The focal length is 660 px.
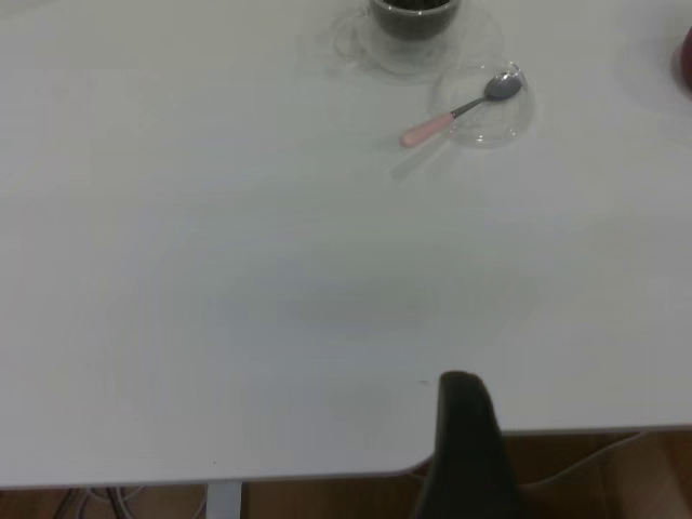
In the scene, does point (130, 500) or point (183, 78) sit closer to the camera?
point (183, 78)

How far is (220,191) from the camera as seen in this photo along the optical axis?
543mm

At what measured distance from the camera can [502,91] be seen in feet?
1.893

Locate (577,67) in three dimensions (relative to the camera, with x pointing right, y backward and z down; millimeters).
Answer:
(198, -590, -177)

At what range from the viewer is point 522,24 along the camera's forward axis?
61.3cm

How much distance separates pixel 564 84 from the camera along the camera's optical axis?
1.910ft

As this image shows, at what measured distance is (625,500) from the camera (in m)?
1.302

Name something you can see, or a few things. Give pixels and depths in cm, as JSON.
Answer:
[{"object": "spoon", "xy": [427, 130], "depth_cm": 55.9}]

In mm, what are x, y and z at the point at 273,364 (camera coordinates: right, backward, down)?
(-58, -479, 71)

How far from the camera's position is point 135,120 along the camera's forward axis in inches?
22.63

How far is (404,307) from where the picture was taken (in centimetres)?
49.7

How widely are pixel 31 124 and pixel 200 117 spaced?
14.4 centimetres

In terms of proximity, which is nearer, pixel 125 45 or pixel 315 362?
pixel 315 362

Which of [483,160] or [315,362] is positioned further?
[483,160]

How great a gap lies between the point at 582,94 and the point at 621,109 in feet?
0.114

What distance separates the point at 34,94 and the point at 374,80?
0.984ft

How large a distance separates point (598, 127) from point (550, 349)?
0.206 m

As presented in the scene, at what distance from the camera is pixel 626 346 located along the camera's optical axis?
1.576 feet
